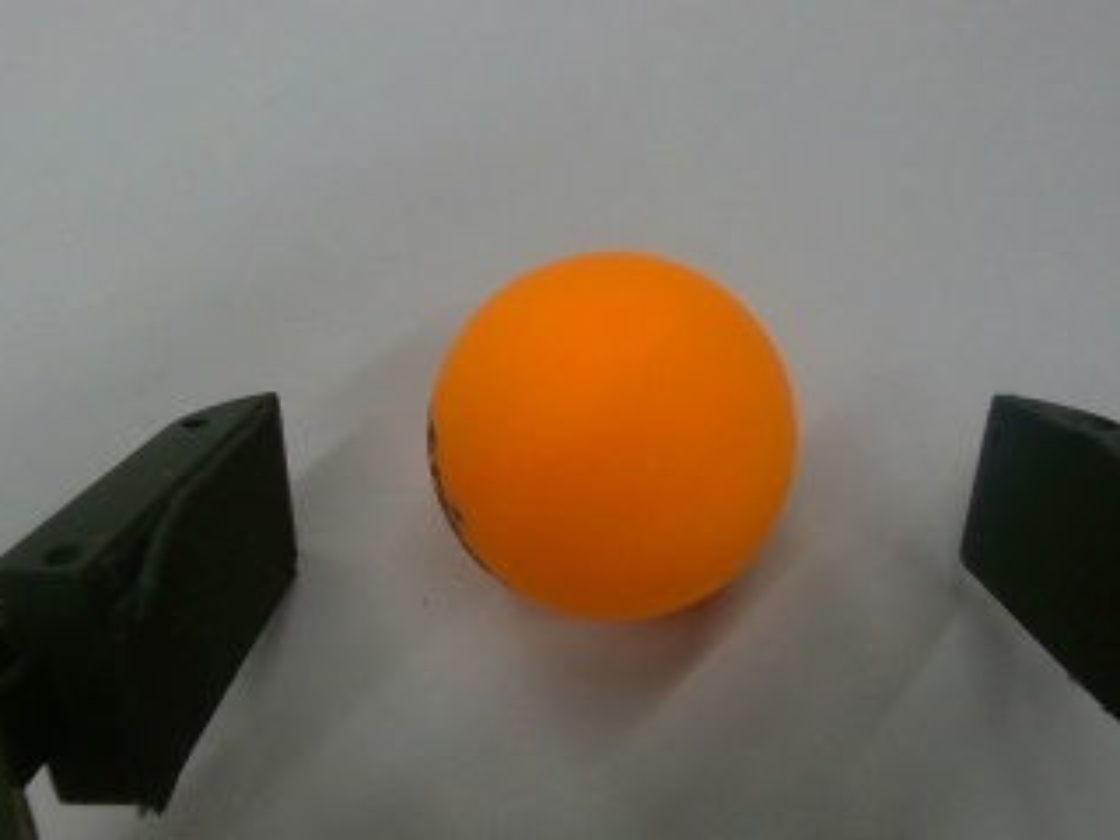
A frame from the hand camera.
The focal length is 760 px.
In reality, the orange ball is 38 millimeters wide.
Comparing how far the orange ball and the white sheet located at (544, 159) are from the camera, the nearer is the orange ball.
